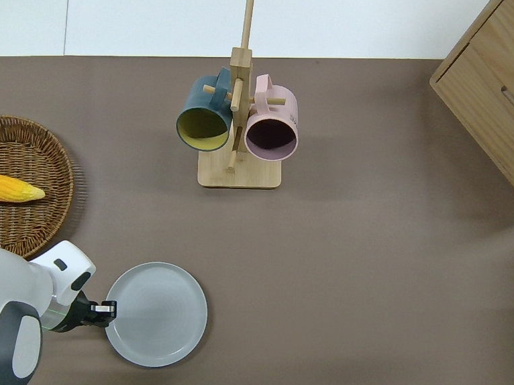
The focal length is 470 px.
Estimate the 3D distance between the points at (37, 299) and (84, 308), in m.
0.117
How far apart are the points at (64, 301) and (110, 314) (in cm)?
11.7
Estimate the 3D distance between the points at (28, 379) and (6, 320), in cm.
7.5
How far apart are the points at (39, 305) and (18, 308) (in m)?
0.061
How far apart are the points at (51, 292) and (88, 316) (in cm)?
14.0
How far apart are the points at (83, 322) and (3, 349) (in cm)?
22.6
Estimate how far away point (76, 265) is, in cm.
64.0
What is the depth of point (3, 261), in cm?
52.8
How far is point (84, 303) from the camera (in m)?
0.695
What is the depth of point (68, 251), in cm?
65.2
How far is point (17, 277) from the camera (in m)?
0.542
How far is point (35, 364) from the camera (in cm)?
54.5
